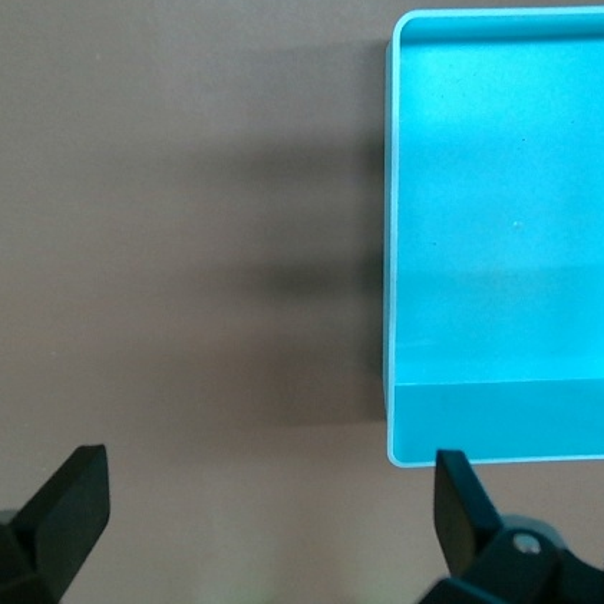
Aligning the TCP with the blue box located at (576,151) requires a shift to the right.
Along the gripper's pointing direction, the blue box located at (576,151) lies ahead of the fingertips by 29 centimetres.
